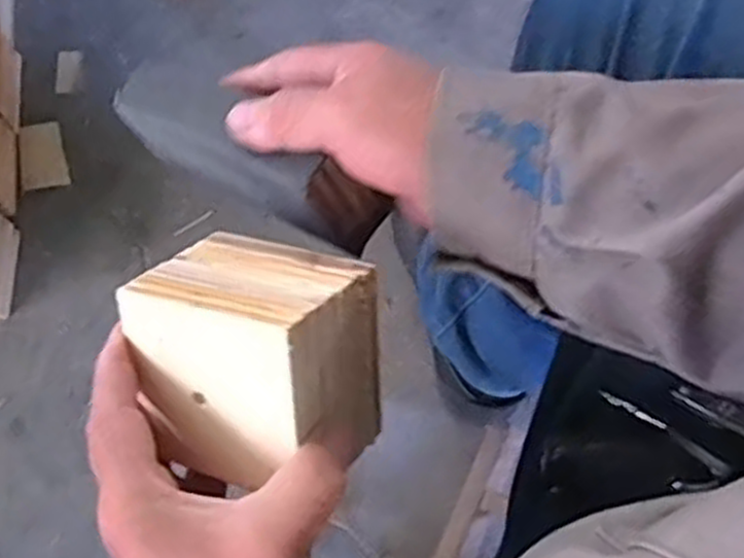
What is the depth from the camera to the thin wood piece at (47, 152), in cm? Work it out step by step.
Edges: (45, 121), (45, 189)
True span across the line of sight ≈ 7.2 cm
Span in pixels = 189 − 121 = 68 px
Focal length ≈ 820 px
Depth = focal length × true span ÷ span in pixels = 820 × 7.2 ÷ 68 = 86.8 cm
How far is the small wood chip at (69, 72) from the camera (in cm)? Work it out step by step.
Edges: (71, 50), (67, 95)
True span across the line of sight ≈ 4.8 cm
Span in pixels = √((71 − 67)² + (95 − 50)²) = 45 px
Depth = focal length × true span ÷ span in pixels = 820 × 4.8 ÷ 45 = 87.5 cm
